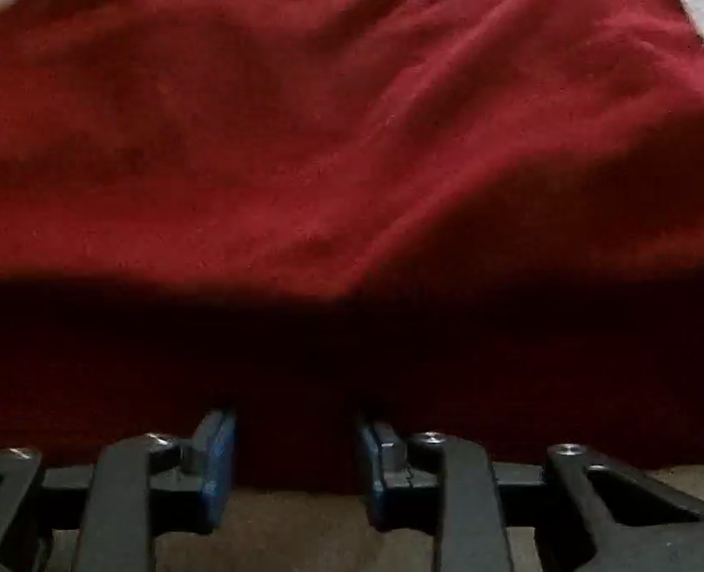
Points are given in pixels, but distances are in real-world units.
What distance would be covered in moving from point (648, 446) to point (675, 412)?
0.012m

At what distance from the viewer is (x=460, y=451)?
9.6cm

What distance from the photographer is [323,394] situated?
0.152 metres

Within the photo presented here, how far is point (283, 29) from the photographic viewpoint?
0.252 metres

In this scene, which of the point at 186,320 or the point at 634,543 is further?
the point at 186,320

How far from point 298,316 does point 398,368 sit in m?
0.027

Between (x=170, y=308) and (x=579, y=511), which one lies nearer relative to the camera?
(x=579, y=511)

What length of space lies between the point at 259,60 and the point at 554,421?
179 millimetres

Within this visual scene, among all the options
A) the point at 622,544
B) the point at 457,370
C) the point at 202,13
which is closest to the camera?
the point at 622,544

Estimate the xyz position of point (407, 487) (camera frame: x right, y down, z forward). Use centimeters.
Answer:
(0.9, 3.0, 9.2)

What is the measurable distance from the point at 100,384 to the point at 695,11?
0.290 meters

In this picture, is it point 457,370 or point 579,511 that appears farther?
point 457,370

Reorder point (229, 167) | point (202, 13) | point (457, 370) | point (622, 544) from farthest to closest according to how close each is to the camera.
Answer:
point (202, 13)
point (229, 167)
point (457, 370)
point (622, 544)

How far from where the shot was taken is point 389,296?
5.84 inches

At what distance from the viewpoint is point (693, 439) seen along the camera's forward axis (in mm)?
158

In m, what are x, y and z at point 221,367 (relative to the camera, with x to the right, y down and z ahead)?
(-0.032, 0.020, 0.154)

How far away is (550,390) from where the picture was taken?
0.154 meters

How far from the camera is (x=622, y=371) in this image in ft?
0.520

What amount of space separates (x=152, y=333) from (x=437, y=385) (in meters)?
0.072

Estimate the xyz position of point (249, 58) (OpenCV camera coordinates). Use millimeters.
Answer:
(-41, -93, 246)

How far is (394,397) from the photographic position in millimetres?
149

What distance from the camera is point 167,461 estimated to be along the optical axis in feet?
0.304

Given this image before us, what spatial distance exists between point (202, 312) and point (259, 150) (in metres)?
0.088
